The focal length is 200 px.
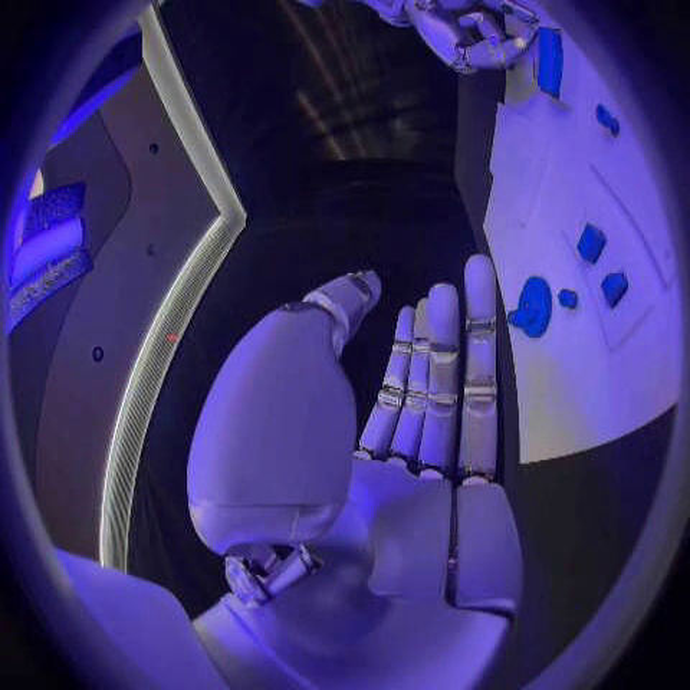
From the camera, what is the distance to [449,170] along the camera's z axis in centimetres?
77.5

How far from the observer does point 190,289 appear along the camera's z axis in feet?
3.637

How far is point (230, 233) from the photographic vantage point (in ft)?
4.253

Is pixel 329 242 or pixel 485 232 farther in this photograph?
pixel 329 242

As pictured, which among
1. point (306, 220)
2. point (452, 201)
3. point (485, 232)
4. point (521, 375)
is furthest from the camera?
point (306, 220)

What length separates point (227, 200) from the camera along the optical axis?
1231 millimetres

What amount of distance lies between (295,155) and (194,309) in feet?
3.593

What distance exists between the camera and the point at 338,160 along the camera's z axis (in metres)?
0.959

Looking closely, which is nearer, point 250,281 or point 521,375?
point 521,375

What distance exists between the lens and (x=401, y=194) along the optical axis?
2.972 ft

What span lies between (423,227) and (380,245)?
21.3cm

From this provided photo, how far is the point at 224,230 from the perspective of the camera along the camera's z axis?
1.255 meters

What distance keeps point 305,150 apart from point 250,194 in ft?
2.016

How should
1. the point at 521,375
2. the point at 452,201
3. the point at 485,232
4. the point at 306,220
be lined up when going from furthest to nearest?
1. the point at 306,220
2. the point at 452,201
3. the point at 485,232
4. the point at 521,375

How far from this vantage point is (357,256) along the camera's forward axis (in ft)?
2.787

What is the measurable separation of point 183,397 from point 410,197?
1570mm

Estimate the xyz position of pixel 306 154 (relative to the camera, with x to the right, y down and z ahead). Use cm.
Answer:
(-24.7, -93.9, 97.1)

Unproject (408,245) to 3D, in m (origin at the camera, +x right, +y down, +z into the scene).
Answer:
(0.270, -0.346, 0.781)

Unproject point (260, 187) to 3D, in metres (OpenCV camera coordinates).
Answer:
(-0.655, -0.956, 1.217)

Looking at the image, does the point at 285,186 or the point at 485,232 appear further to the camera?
the point at 285,186

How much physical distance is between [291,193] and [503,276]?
139.9 cm

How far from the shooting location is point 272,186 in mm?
1191

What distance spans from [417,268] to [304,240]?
635mm
